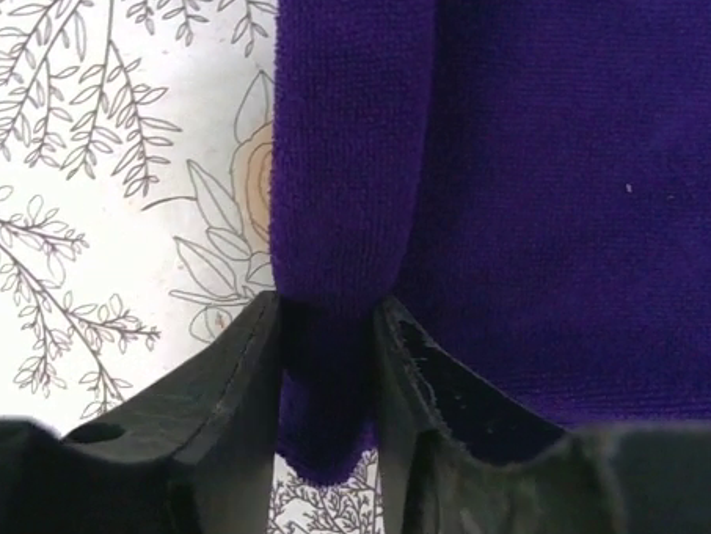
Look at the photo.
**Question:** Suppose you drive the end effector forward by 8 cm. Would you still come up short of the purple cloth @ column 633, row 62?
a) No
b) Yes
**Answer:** a

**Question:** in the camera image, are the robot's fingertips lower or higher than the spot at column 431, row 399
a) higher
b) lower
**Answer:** a

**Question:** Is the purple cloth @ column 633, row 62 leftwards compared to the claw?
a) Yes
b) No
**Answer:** b

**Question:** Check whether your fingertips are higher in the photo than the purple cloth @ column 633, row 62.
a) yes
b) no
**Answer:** b

